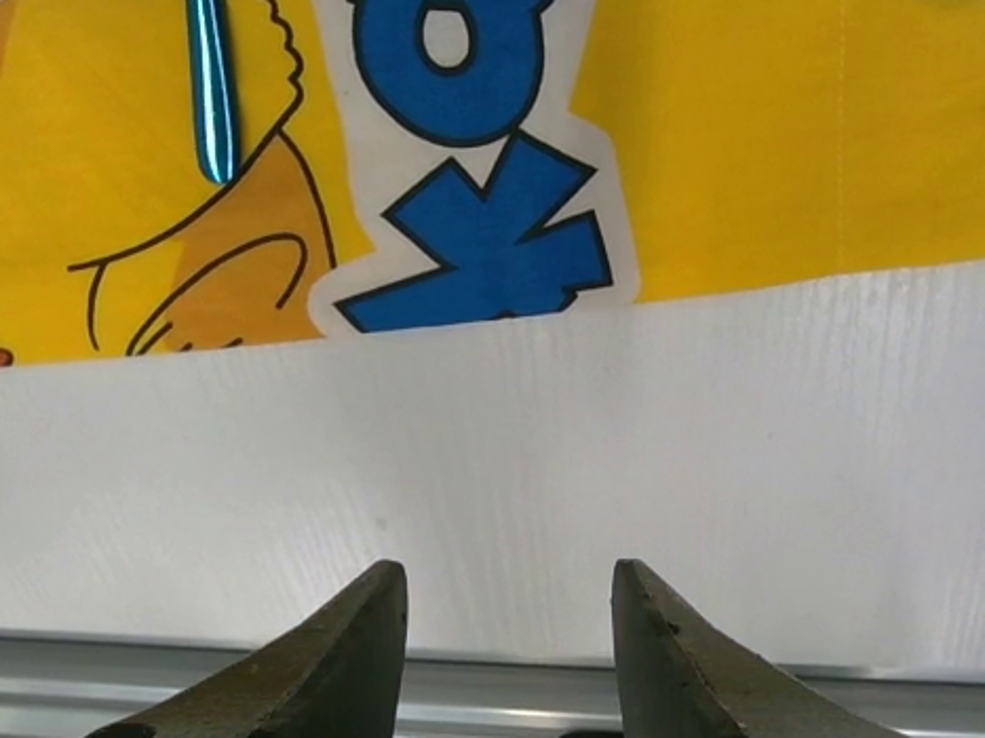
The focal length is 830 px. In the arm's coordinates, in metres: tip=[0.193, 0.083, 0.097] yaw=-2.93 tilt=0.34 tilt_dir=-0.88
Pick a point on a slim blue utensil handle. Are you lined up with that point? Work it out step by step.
Slim blue utensil handle: at (205, 13)
Going straight down, the gripper lands at: (563, 358)
Error right in the picture ~ -0.082 m
Error up in the picture ~ 0.081 m
Picture right, in the arm's axes = (cos(yaw), sin(yaw)) = (cos(-2.93), sin(-2.93)) = (-0.978, -0.210)
Picture up, in the arm's axes = (-sin(yaw), cos(yaw)) = (0.210, -0.978)
Move = error right * picture right + error up * picture up = -0.082 * (-0.978, -0.210) + 0.081 * (0.210, -0.978) = (0.097, -0.062) m
Target = tip + move = (0.193, 0.083) + (0.097, -0.062) = (0.290, 0.021) m
Length of the move = sqrt(0.097**2 + (-0.062)**2) = 0.115 m
Lined up (within 0.02 m)? 0.115 >= 0.02, so no
